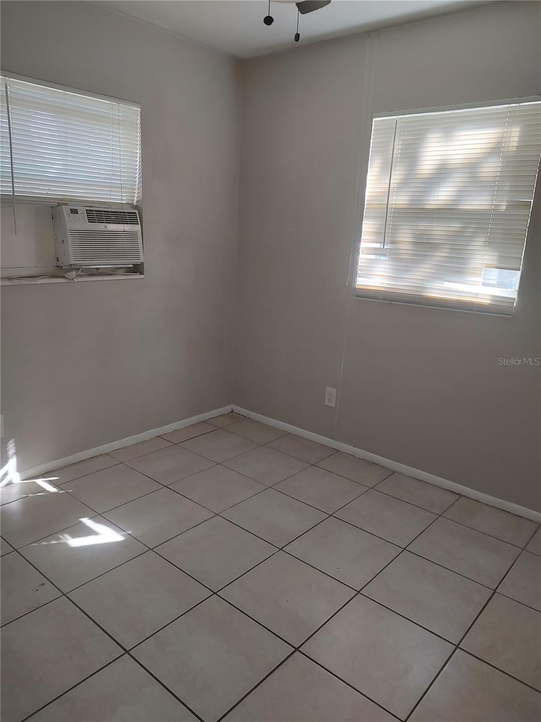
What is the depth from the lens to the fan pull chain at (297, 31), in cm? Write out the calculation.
Opposite edges: (299, 11), (296, 42)
Physical size across the view ~ 9.4 cm
Size in pixels = sqrt((299 - 296)**2 + (42 - 11)**2) = 31 px
Focal length ~ 500 px
Depth = focal length * physical size / size in pixels = 500 * 9.4 / 31 = 151.6 cm
